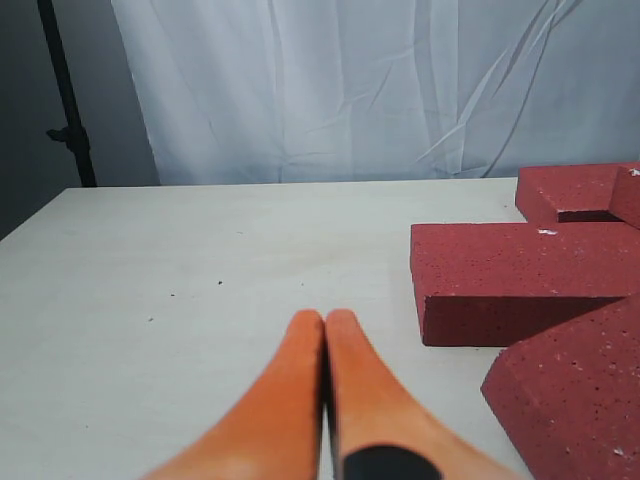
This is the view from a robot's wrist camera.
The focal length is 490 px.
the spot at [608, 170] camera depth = 57 cm
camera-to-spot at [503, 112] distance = 70 cm
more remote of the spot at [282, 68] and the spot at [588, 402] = the spot at [282, 68]
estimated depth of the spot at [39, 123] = 77 cm
